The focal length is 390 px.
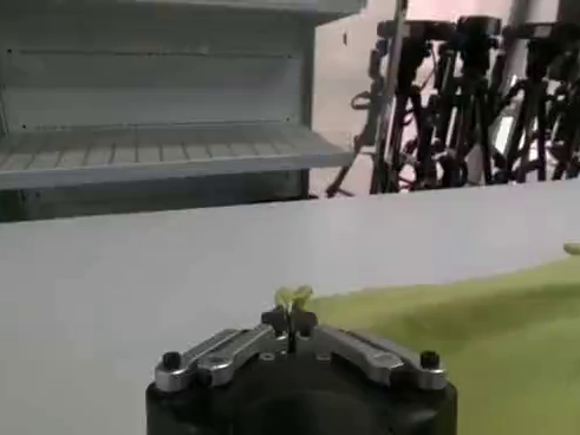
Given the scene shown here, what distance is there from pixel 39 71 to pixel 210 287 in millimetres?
1009

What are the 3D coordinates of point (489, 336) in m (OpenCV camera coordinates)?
(0.132, 0.079, 0.266)

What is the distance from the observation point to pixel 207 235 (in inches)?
17.39

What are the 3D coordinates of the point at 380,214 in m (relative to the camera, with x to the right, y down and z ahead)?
(0.119, -0.004, 0.523)

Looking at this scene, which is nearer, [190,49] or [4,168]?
[4,168]

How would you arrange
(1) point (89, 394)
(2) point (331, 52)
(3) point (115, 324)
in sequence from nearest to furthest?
(1) point (89, 394) < (3) point (115, 324) < (2) point (331, 52)

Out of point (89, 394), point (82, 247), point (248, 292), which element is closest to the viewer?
point (89, 394)

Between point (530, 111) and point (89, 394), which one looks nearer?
point (89, 394)

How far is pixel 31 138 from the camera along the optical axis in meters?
0.99

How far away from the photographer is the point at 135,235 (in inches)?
16.96

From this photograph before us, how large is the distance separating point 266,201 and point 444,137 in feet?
2.02

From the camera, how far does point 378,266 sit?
1.320 ft

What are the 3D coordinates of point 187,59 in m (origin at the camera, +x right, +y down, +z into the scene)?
(-0.304, -0.465, 1.135)

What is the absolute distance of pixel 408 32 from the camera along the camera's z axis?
111.4 cm

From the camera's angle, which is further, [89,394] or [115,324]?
[115,324]

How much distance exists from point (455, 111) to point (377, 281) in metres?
1.15

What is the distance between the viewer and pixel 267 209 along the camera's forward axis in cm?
51.9

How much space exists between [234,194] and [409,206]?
836mm

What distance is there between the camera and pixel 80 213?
45.16 inches

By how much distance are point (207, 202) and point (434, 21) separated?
2.741 ft

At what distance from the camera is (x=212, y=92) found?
3.931ft

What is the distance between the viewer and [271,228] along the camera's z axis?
1.533ft

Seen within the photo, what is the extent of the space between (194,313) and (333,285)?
130 millimetres
